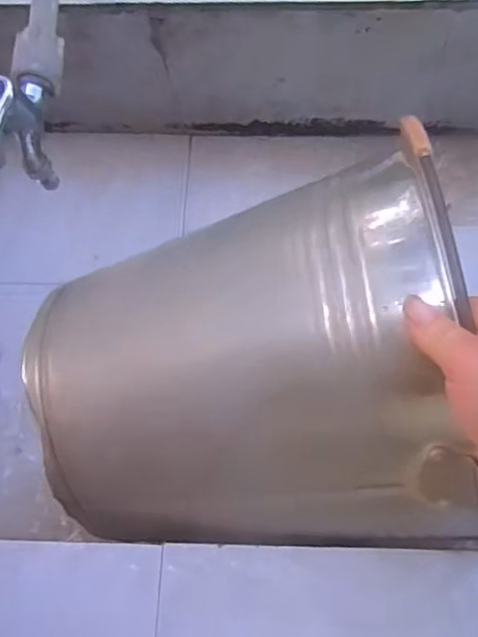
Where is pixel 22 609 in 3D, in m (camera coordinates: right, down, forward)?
(-0.151, 0.206, 0.403)

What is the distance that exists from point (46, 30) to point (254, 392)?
1.153 ft

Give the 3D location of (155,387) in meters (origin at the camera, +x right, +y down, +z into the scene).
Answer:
(-0.054, 0.047, 0.387)

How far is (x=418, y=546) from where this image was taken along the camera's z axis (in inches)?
14.91

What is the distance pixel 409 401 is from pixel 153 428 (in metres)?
0.170

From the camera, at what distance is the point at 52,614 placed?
400 mm

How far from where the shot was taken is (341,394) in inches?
13.24

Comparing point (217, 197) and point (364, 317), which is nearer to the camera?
point (364, 317)

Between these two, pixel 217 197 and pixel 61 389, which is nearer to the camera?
pixel 61 389

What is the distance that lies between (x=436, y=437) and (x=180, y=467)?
0.558 feet

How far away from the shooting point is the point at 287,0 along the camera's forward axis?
0.593 m

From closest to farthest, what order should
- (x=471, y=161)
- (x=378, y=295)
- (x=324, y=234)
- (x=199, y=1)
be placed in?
(x=378, y=295)
(x=324, y=234)
(x=199, y=1)
(x=471, y=161)

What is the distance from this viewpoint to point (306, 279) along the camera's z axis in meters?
0.362

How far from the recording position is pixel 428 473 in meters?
0.324

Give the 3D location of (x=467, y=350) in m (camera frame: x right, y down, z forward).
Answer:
(0.112, 0.016, 0.273)

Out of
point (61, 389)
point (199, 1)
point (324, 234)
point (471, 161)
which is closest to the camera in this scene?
point (324, 234)

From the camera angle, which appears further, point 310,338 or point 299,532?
point 299,532

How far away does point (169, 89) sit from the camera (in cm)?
71.7

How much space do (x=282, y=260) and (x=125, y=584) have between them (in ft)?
0.833

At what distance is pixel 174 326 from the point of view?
0.390 metres

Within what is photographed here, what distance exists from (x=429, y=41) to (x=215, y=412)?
474 mm

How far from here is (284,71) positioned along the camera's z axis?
666 mm

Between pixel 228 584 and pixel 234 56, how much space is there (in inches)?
21.18
